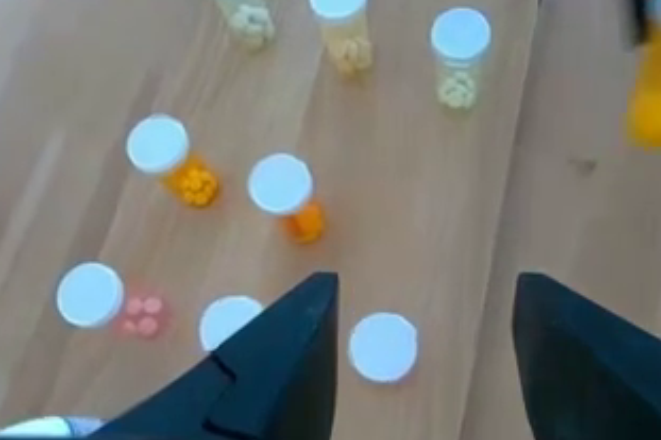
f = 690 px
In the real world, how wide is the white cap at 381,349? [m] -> approx. 0.027 metres
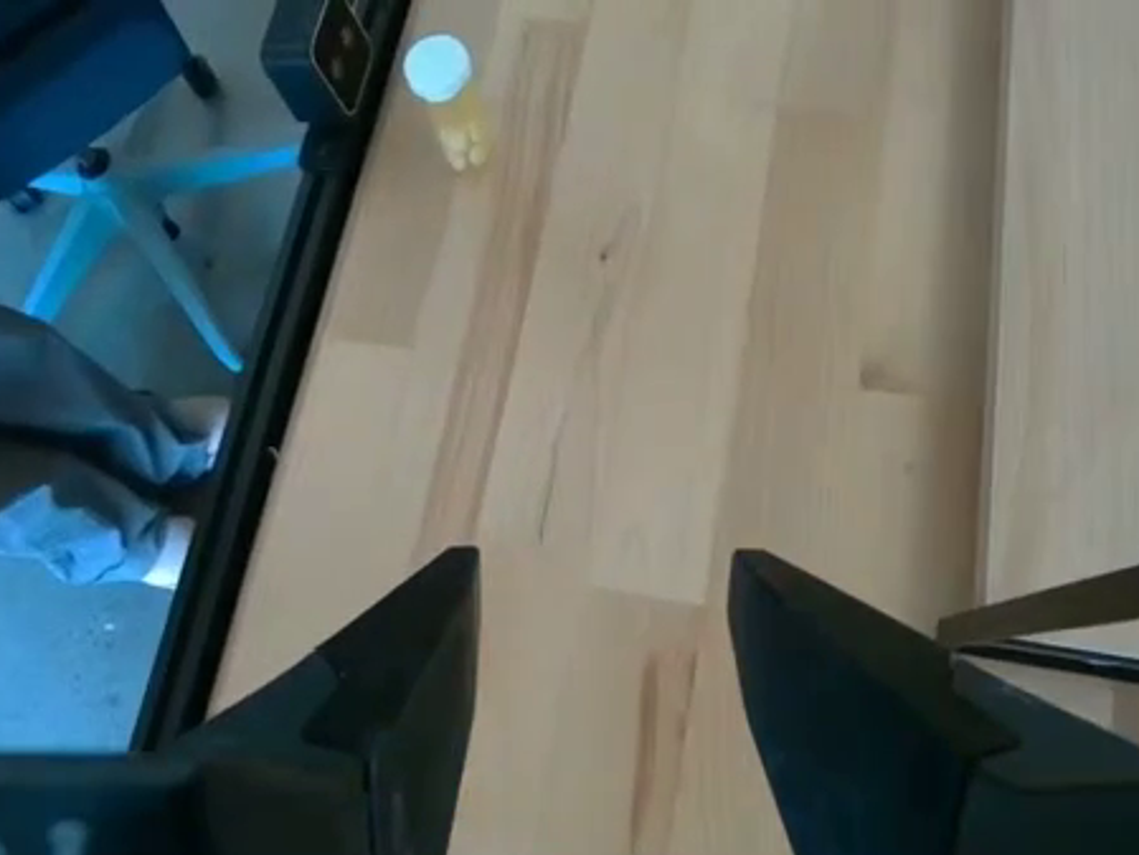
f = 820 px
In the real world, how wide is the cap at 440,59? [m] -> approx. 0.027 metres
